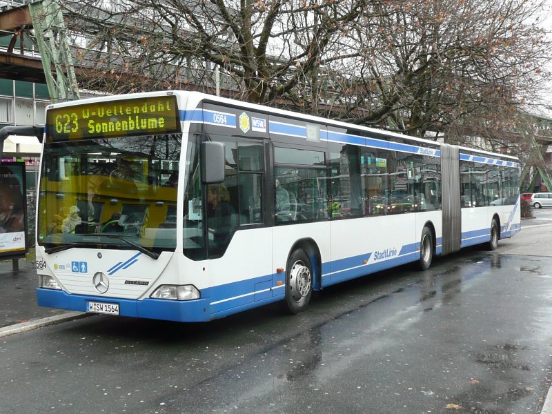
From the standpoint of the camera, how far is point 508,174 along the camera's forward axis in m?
19.6

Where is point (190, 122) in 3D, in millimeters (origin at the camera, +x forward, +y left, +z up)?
(6539, 928, 920)

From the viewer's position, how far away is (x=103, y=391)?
17.1 feet

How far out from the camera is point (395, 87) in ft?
45.6

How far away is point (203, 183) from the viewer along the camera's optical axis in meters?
6.52

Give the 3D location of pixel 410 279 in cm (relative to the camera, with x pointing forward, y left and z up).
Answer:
(1216, -272, -147)

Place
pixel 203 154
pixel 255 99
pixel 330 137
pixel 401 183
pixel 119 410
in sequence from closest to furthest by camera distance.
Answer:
pixel 119 410 < pixel 203 154 < pixel 330 137 < pixel 401 183 < pixel 255 99

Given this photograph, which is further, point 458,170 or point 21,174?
point 458,170

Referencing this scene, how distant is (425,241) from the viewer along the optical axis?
13609 mm

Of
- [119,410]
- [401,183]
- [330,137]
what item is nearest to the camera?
[119,410]

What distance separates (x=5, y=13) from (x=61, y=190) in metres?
10.1

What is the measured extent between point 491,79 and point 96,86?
10467 millimetres

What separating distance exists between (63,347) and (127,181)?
204 cm

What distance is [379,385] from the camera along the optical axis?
17.7 ft

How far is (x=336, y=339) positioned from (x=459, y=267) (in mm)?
7869

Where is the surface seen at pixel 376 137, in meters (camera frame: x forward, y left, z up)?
(11.17, -1.87, 1.29)

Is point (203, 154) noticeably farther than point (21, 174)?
No

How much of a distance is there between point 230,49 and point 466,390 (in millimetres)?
11190

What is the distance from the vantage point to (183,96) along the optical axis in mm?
6555

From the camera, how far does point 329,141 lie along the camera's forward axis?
9.45 m

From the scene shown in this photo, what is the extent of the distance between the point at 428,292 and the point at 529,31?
9.45 m

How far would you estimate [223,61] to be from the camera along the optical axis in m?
13.4
